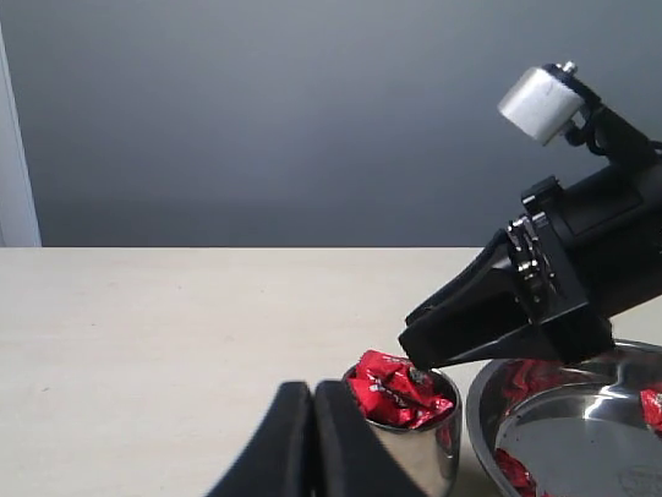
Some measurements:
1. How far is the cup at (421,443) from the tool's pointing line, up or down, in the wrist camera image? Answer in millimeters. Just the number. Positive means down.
139
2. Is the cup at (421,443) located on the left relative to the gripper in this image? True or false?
false
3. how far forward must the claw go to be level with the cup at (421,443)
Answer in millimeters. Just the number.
181
